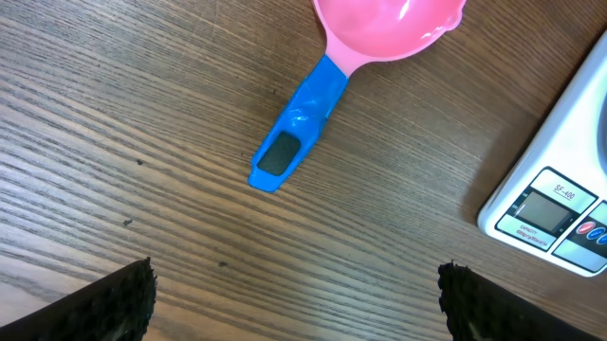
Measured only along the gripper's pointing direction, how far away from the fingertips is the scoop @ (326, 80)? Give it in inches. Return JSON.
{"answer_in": 3.2}
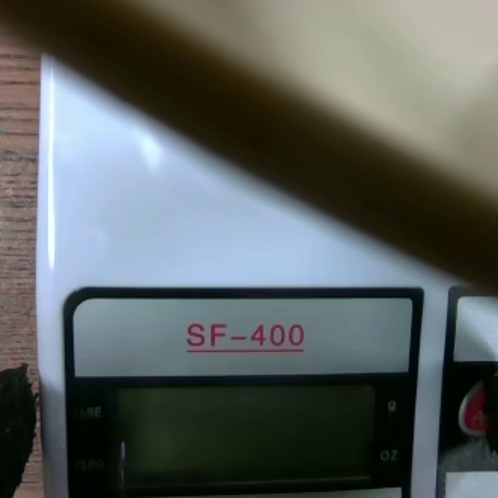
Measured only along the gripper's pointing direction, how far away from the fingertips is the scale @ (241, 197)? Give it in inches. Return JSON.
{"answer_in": 0.6}
